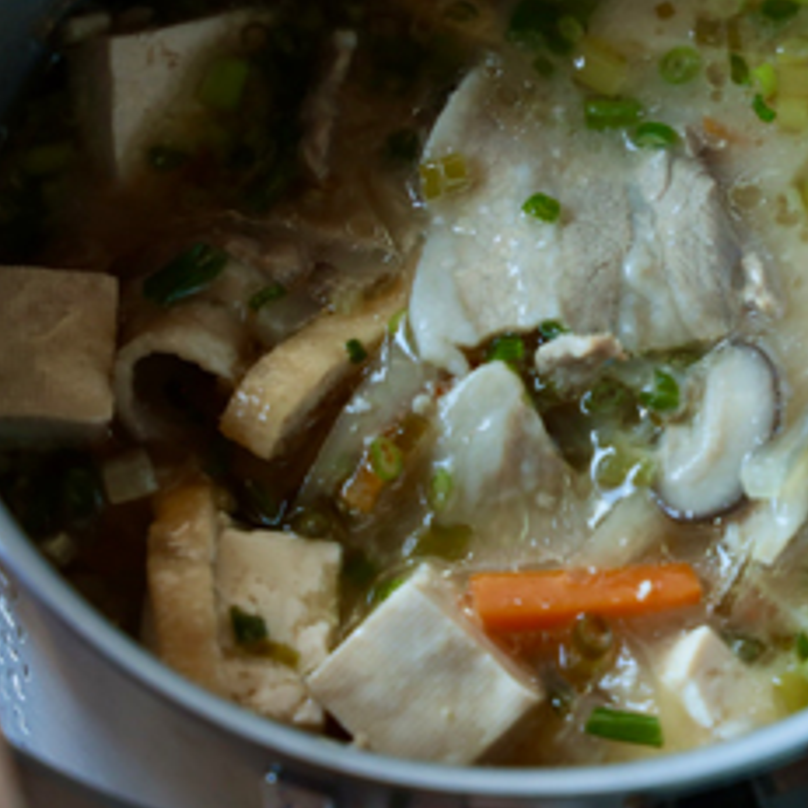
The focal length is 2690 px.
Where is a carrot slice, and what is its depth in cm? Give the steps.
Pixel: (578, 596)
Opposite edges: (470, 599), (701, 585)
Span in pixels = sqrt((701 - 470)^2 + (599 - 585)^2) = 231 px
Physical span: about 3.4 cm
Distance from the camera = focal length * physical span / span in pixels = 2690 * 3.4 / 231 = 39.6 cm
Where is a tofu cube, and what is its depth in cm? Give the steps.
Pixel: (424, 680)
Opposite edges: (323, 662), (536, 708)
Span in pixels = sqrt((536 - 323)^2 + (708 - 662)^2) = 218 px
Physical span: about 3.0 cm
Distance from the camera = focal length * physical span / span in pixels = 2690 * 3.0 / 218 = 37.0 cm
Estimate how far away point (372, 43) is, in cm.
43.6
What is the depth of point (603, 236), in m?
0.419
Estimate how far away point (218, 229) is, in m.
0.419
